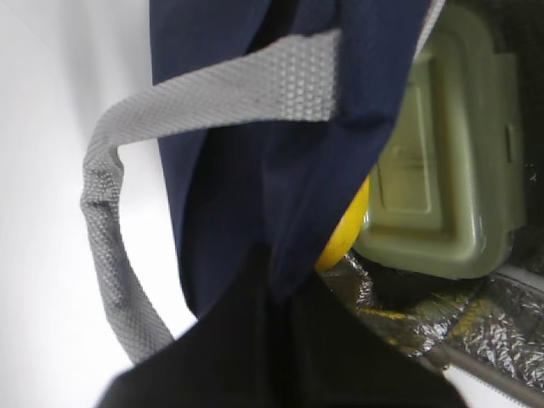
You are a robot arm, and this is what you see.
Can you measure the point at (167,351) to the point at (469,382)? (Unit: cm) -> 36.0 centimetres.
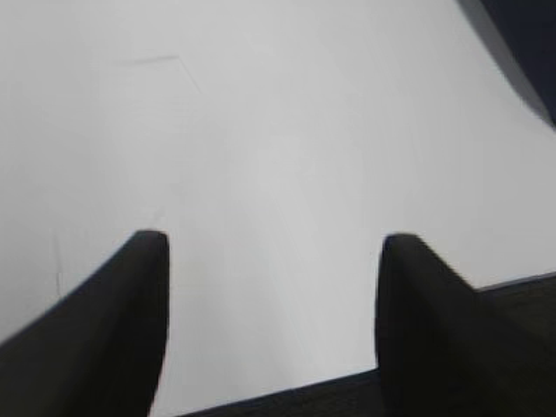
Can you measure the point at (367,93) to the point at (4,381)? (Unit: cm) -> 33.5 centimetres.
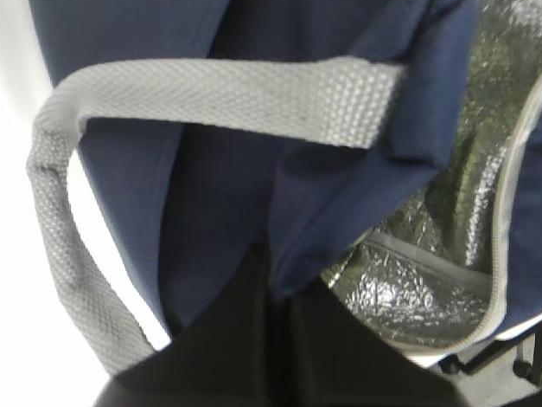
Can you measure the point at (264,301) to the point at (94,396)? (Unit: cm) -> 26.2 centimetres.
